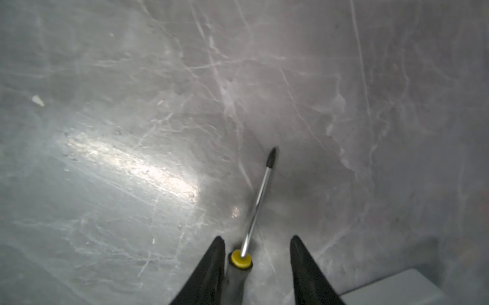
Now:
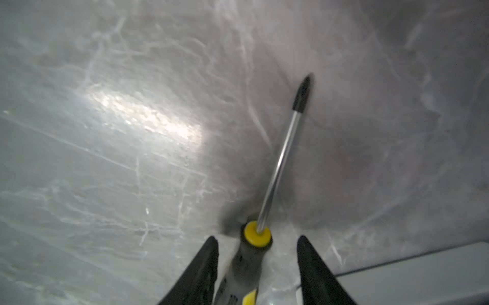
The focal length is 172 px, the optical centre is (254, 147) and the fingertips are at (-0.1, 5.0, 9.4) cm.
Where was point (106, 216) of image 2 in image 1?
[117, 246]
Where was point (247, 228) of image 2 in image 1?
[233, 254]
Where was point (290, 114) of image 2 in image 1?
[265, 169]
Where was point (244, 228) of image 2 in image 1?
[231, 255]
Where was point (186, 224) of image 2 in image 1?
[183, 254]
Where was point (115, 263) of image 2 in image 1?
[108, 298]
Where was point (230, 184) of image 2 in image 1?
[222, 217]
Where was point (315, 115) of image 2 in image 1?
[280, 169]
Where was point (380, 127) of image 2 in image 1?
[321, 178]
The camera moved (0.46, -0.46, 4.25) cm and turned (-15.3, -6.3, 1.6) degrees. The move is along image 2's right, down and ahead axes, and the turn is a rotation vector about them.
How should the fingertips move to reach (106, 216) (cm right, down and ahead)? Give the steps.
Match in image 1: (117, 246)
Lens distortion: small
Corrected for the turn = (117, 246) rotated by (15.3, 6.3, -1.6) degrees = (159, 190)
Shift in x = 159 - 106 = 53 px
Pixels from centre = 159 - 254 = -95 px
Depth = (focal length * move right - pixels from centre * move ahead) / shift = (172 * 0.46 - (-95) * 4.25) / 53 = (79.12 - (-403.75)) / 53 = 482.87 / 53 = 9.1 cm
Right of the camera: about -7.9 cm
Down from the camera: about 3.5 cm
Offset = (right, down, depth) - fingertips = (-7.9, 3.5, 9.1) - (-0.1, 5.0, 9.4) = (-7.8, -1.5, -0.3) cm
Between the fingers? no
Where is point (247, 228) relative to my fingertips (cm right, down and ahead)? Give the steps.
Match in image 1: (233, 254)
Lens distortion: small
Corrected for the turn = (233, 254) rotated by (15.3, 6.3, -1.6) degrees = (255, 198)
Shift in y = 198 - 228 = -30 px
Pixels from centre = 198 - 147 = 51 px
Depth = (focal length * move down - pixels from centre * move ahead) / shift = (172 * (-0.46) - 51 * 4.25) / (-30) = (-79.12 - 216.75) / (-30) = -295.87 / (-30) = 9.9 cm
Right of the camera: about -0.4 cm
Down from the camera: about 4.4 cm
Offset = (right, down, depth) - fingertips = (-0.4, 4.4, 9.9) - (-0.1, 5.0, 9.4) = (-0.3, -0.6, 0.5) cm
Between the fingers? maybe
